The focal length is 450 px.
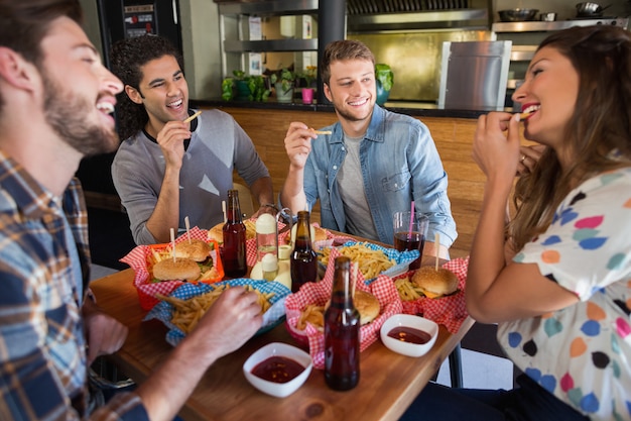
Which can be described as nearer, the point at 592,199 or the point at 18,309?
the point at 18,309

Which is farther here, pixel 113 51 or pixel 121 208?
pixel 121 208

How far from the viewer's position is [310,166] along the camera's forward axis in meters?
2.30

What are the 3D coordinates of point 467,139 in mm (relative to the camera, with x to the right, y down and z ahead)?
(1178, -548, 3469)

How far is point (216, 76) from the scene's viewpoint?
5.46 meters

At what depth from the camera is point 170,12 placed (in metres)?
4.86

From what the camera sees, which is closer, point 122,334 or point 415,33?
point 122,334

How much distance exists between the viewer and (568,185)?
1.11 metres

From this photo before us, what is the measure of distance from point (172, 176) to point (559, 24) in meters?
5.23

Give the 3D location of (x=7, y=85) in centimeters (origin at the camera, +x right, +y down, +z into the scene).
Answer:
(-55, -22, 80)

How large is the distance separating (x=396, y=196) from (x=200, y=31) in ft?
13.1

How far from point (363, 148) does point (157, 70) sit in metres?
1.02

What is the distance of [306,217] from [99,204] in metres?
4.84

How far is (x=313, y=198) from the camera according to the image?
231 cm

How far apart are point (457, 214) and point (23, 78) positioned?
331 cm

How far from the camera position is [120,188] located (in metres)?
1.99

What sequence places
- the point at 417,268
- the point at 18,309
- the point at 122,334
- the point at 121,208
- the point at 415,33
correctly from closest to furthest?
the point at 18,309 < the point at 122,334 < the point at 417,268 < the point at 121,208 < the point at 415,33

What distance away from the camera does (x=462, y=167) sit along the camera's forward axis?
3.53m

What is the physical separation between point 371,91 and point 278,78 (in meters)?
3.13

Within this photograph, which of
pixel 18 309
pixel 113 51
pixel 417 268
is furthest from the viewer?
pixel 113 51

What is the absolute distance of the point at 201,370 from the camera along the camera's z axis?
912 mm

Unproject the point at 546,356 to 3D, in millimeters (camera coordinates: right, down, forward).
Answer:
(549, 347, 1061)

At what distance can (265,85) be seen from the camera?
5.01 metres
